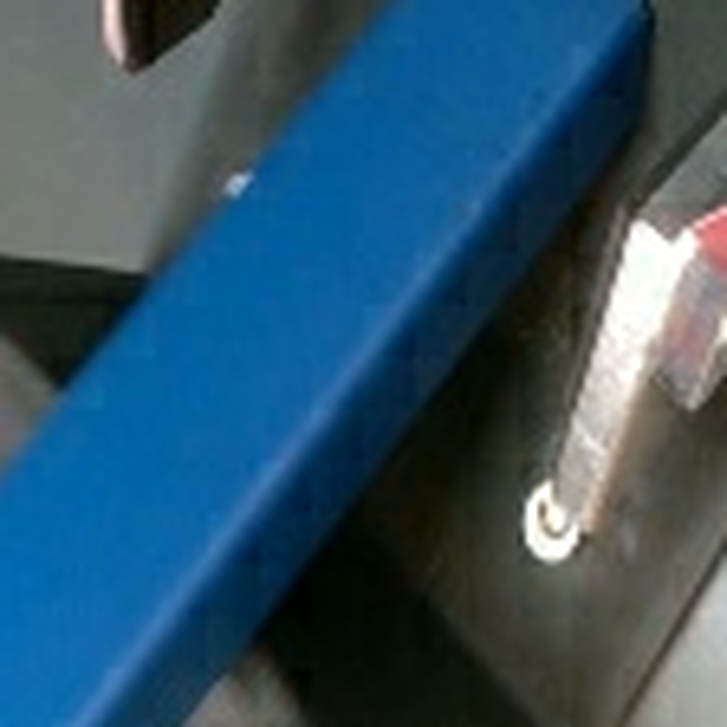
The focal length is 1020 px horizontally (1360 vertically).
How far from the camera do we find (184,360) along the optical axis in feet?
0.451

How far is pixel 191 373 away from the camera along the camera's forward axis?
13.7 cm

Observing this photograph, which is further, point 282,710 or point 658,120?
point 658,120

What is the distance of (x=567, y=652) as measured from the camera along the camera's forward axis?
0.173m

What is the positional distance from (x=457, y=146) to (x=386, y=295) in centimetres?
2.0

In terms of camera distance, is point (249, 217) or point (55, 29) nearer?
point (249, 217)

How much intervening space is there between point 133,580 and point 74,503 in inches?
0.48

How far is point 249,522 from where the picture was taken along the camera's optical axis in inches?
5.07

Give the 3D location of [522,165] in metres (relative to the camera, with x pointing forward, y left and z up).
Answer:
(0.145, -0.022, 0.021)

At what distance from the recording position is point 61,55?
9.51 inches

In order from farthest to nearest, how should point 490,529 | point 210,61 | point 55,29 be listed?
point 55,29 → point 210,61 → point 490,529

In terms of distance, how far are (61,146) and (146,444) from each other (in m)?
0.126

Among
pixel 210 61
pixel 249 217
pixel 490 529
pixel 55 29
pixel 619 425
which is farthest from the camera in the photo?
pixel 55 29

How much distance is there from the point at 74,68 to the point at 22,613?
139 mm

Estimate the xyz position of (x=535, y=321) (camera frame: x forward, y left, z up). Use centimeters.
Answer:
(17.7, -2.9, 0.5)

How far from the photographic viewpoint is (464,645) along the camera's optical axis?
0.181 meters

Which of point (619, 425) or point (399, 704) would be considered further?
point (399, 704)

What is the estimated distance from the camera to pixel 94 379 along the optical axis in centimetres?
13.8

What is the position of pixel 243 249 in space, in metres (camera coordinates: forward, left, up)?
(0.143, 0.017, 0.012)

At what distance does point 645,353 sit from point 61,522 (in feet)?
0.243

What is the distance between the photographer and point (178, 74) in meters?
0.224

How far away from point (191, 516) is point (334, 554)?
0.052 metres

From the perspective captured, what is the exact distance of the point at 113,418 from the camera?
13.5 centimetres
